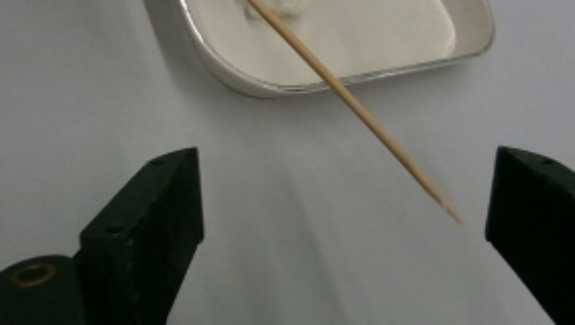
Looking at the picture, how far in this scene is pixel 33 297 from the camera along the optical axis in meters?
0.053

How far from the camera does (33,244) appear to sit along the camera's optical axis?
0.114 m

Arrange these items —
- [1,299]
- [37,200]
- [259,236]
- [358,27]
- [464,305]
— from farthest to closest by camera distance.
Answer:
[358,27]
[464,305]
[259,236]
[37,200]
[1,299]

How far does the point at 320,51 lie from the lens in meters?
0.173

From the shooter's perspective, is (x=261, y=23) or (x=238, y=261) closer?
(x=238, y=261)

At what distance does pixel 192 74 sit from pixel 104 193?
4.9 cm

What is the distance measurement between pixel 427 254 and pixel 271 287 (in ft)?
0.209

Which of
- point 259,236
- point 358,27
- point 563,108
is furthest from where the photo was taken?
point 563,108

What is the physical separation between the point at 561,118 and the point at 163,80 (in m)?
0.208

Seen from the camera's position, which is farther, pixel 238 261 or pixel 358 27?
pixel 358 27

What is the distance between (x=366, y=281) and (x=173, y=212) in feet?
0.302

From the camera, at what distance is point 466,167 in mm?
188

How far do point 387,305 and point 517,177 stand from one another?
81mm

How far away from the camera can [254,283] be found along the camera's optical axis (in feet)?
0.438

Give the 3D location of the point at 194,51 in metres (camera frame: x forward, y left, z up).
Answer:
(0.153, 0.032, 0.038)

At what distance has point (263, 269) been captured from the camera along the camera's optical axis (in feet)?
0.446

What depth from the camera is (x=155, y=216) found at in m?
0.068

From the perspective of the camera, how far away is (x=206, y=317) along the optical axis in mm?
124

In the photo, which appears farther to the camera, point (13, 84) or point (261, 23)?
point (261, 23)

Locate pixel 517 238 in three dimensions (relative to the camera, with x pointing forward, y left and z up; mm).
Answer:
(83, -44, -15)

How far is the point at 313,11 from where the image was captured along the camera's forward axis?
180mm

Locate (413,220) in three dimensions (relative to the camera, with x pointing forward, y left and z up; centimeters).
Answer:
(16.6, -4.8, -2.2)

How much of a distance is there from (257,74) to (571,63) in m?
0.210
